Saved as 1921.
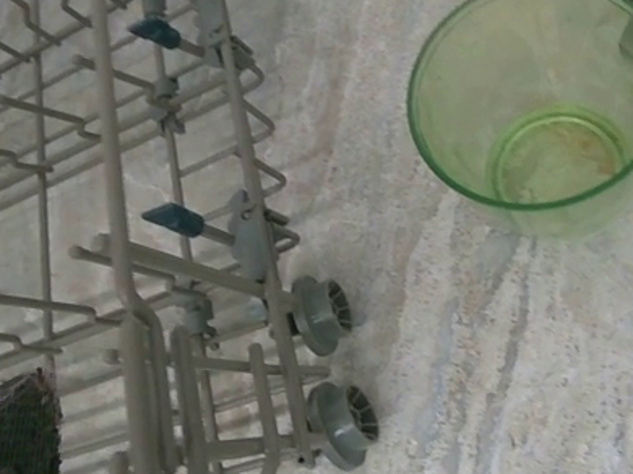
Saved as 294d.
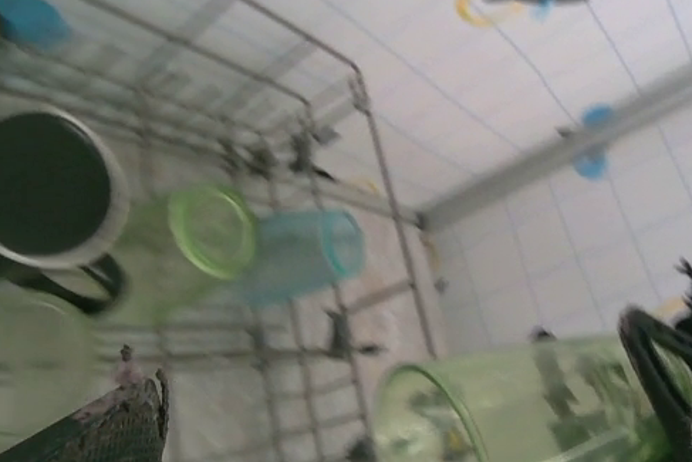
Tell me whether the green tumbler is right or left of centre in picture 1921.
right

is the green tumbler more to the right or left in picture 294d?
right

